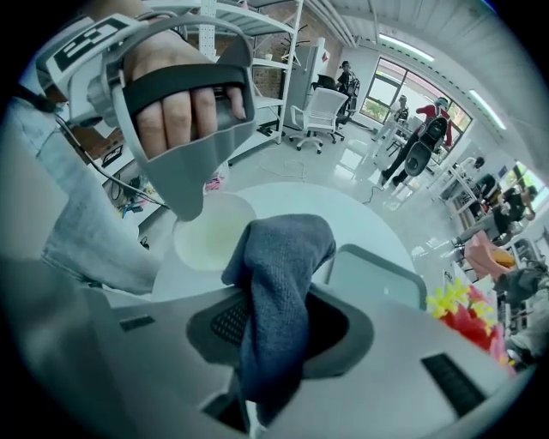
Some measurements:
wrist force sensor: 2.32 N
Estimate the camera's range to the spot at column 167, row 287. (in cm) ~13.9 centimeters
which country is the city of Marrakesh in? Morocco
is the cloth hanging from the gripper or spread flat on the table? hanging from the gripper
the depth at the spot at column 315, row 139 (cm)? ~172.2 centimeters
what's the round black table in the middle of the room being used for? The round table is white, not black; it's holding a tray and another pale item.
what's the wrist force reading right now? 2.32 N
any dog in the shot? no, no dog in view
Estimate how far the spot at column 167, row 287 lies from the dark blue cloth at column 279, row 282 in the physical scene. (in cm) ~18.6 centimeters
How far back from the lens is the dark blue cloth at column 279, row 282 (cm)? ~6.8 centimeters
